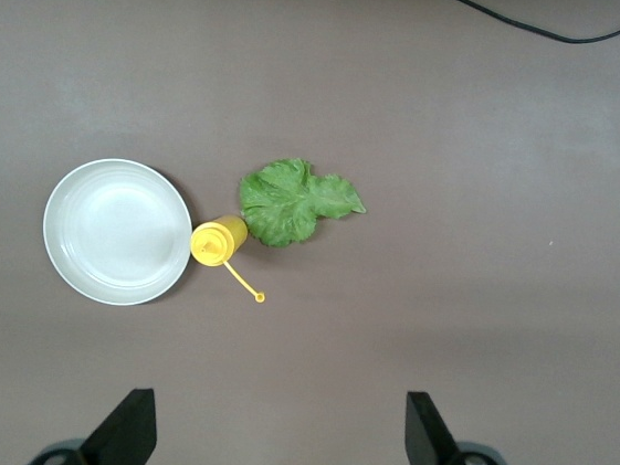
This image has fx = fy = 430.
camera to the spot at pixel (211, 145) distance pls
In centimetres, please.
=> 58.6 centimetres.
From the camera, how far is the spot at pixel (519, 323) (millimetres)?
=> 623 millimetres.
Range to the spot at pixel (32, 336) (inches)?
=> 24.2 inches.
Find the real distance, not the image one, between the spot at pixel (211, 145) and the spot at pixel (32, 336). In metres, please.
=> 0.382 metres.
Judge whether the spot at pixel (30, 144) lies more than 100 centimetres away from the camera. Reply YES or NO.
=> NO.
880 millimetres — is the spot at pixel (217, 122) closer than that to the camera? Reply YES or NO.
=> YES.
